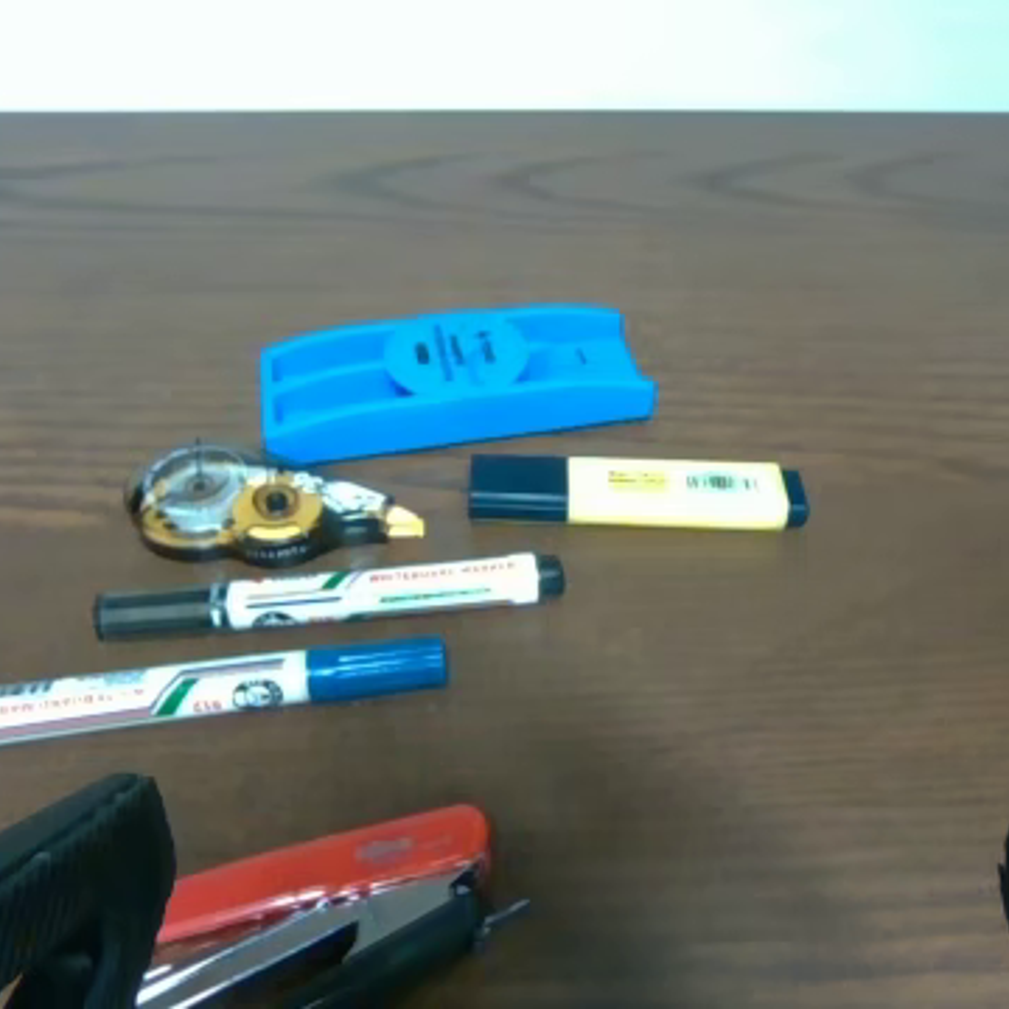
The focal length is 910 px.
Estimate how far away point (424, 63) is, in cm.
55.0
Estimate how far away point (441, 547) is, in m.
0.31
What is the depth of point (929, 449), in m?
0.35
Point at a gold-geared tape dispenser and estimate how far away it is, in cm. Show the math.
Pixel: (217, 505)
Opposite edges: (126, 496), (417, 517)
Span in pixels = √((417 − 126)² + (517 − 496)²) = 292 px
True span ≈ 9.9 cm
Depth = focal length × true span ÷ span in pixels = 910 × 9.9 ÷ 292 = 30.9 cm
